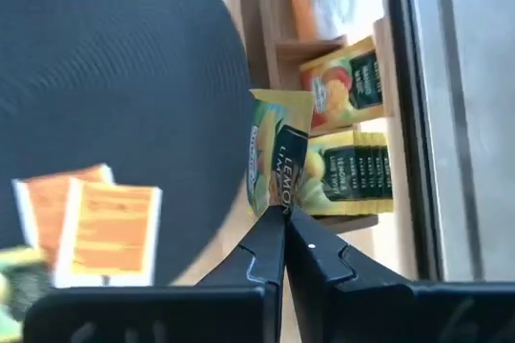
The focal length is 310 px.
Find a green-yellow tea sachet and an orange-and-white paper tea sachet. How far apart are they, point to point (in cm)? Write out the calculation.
Green-yellow tea sachet: pixel (347, 187), depth: about 24.0 cm
Orange-and-white paper tea sachet: pixel (112, 219), depth: about 24.4 cm
Gap across the image: about 18.6 cm
Depth gap = 24.4 - 24.0 = 0.4 cm
Distance = sqrt(gap across the image^2 + depth gap^2) = sqrt(18.6^2 + 0.4^2) = 18.6 cm
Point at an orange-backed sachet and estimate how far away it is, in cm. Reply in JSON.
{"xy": [42, 191], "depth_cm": 23.2}
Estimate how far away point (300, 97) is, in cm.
10.9
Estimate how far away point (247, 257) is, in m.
0.069
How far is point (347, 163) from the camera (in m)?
0.242
